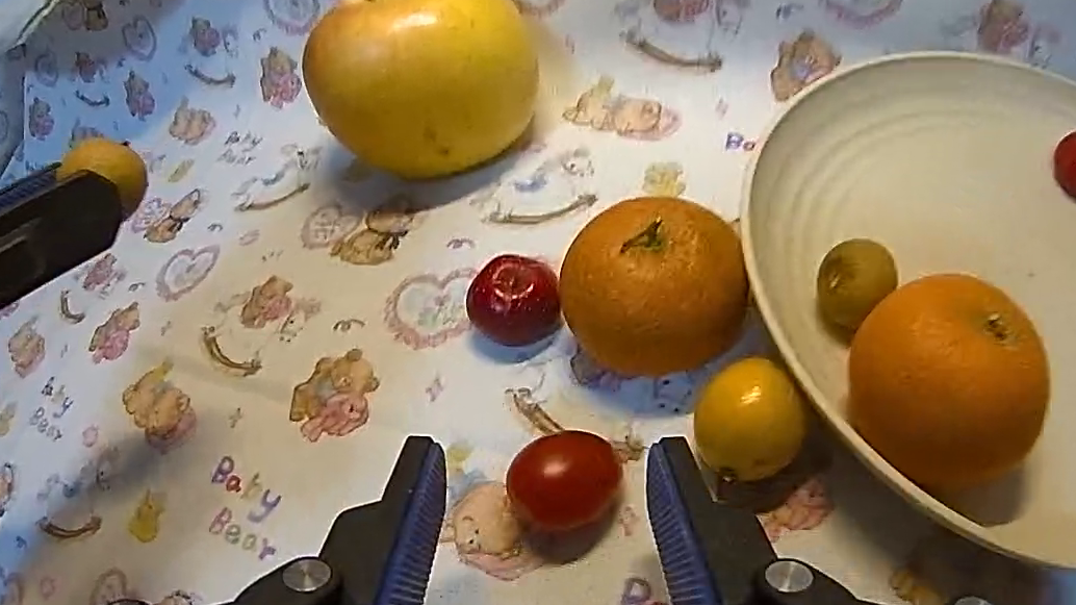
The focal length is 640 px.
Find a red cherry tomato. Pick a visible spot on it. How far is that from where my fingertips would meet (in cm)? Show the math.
Where the fingertips would meet: at (550, 465), depth ≈ 12.9 cm
Red cherry tomato: at (564, 477), depth ≈ 13.6 cm
Forward = object depth - fingertip depth = 13.6 - 12.9 = 0.7 cm
Right of the fingertips ≈ 0.3 cm
Down from the fingertips ≈ 0.5 cm
Straight-line distance = √(forward² + right² + down²) = √(0.7² + 0.3² + 0.5²) = 0.9 cm
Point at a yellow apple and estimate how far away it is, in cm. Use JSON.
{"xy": [419, 68], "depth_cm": 20.5}
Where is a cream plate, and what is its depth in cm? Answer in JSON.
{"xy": [928, 152], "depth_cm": 19.6}
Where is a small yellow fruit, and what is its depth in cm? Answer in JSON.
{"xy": [749, 411], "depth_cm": 13.5}
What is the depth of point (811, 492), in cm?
14.2
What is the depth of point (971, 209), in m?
0.179
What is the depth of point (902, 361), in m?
0.116
